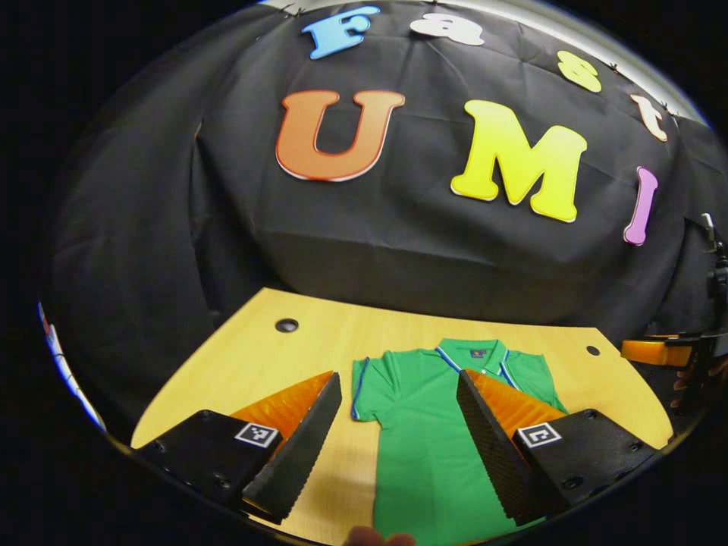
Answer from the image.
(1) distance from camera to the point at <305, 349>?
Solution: Around 17.3 inches.
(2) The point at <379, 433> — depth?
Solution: About 10.5 inches.
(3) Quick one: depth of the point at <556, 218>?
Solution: I'd estimate 17.3 inches.
